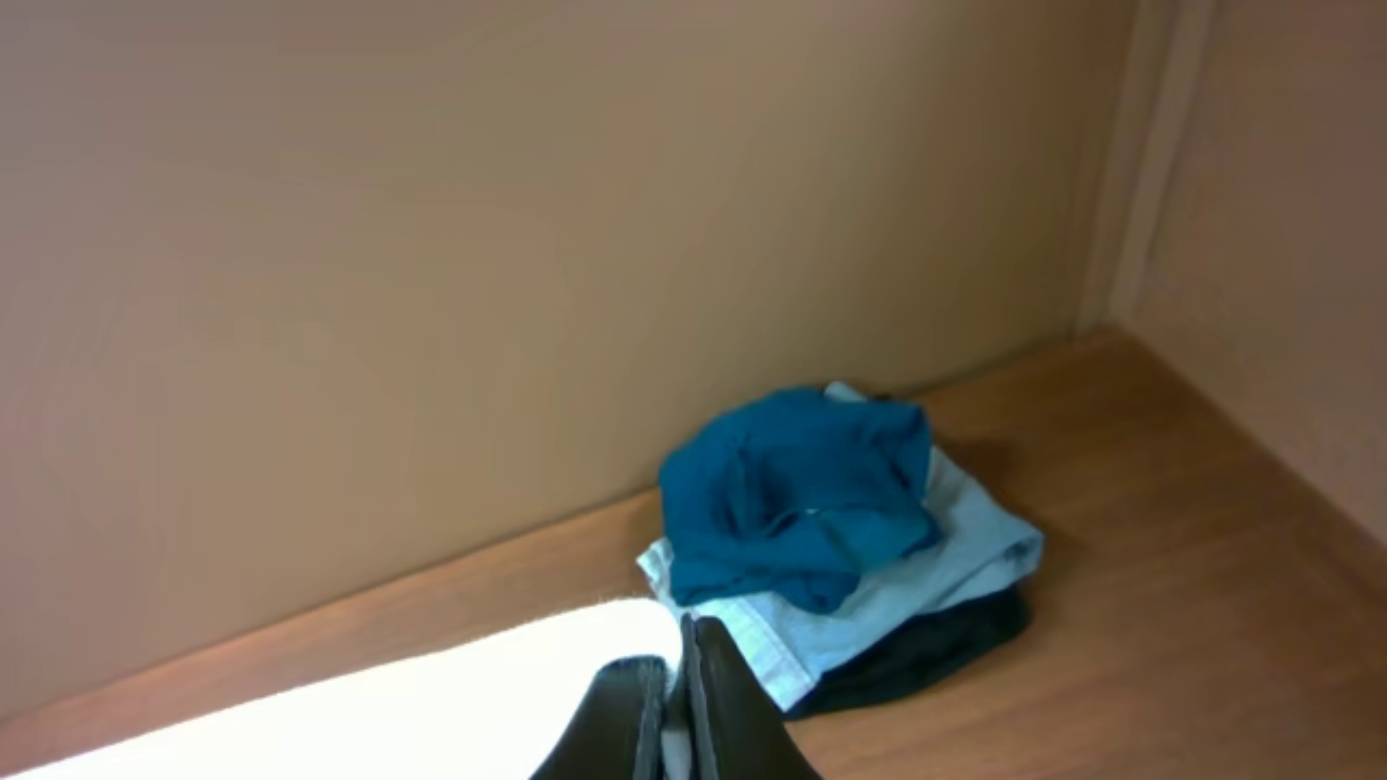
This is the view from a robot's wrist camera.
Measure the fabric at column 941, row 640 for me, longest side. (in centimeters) 20 cm
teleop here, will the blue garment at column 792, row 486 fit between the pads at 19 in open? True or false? true
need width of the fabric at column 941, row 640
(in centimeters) 5 cm
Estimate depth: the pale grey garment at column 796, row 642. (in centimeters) 57 cm
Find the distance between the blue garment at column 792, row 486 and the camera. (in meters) 0.61 m
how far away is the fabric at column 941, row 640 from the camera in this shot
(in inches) 22 in
